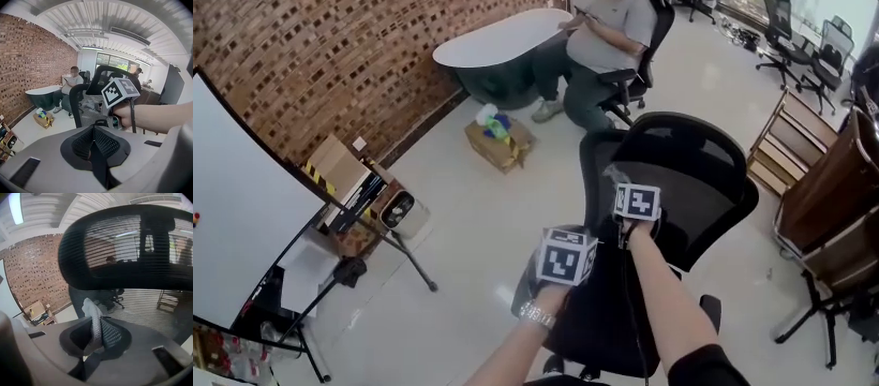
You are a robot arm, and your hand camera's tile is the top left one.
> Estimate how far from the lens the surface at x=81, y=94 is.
Around 0.30 m
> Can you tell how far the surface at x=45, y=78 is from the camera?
Around 1.40 m
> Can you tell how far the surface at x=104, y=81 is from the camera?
Around 0.27 m
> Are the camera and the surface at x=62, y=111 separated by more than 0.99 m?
Yes
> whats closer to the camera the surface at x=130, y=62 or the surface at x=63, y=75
The surface at x=63, y=75
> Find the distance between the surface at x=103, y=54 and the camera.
Around 3.21 m
